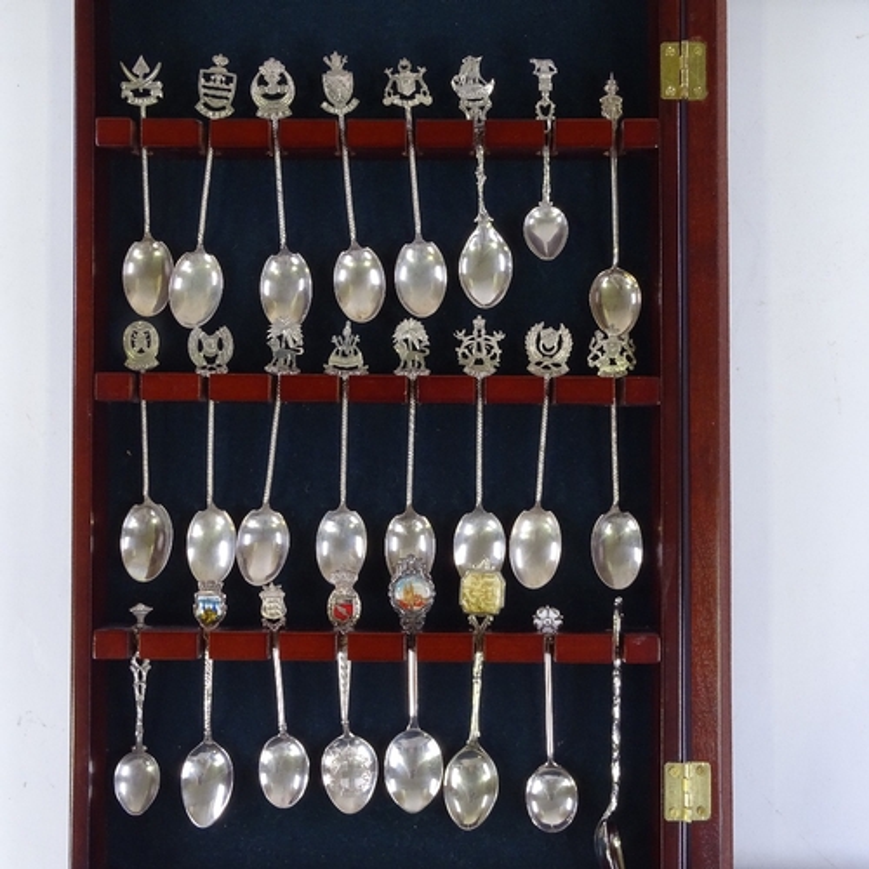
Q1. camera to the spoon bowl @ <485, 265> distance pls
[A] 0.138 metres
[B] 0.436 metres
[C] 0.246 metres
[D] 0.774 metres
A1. [D]

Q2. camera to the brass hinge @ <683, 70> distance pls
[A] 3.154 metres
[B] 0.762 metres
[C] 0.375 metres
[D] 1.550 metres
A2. [B]

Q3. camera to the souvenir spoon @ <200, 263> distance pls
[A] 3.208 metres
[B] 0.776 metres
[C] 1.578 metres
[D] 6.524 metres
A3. [B]

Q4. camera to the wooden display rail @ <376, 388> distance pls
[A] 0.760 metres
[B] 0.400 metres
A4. [A]

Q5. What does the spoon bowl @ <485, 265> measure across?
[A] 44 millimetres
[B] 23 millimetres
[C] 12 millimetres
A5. [B]

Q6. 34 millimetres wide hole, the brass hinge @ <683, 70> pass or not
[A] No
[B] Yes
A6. [B]

